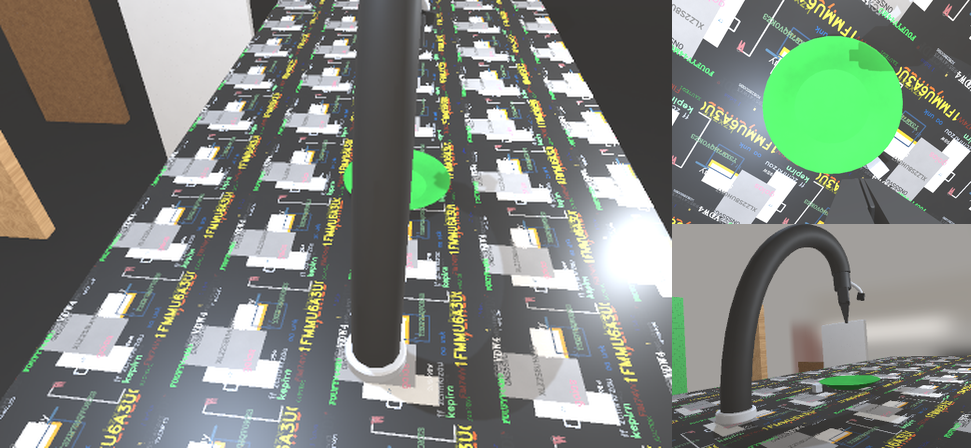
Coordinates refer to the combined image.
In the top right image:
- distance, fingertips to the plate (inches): 8.9
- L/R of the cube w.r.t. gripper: right
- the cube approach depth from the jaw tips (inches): 8.0
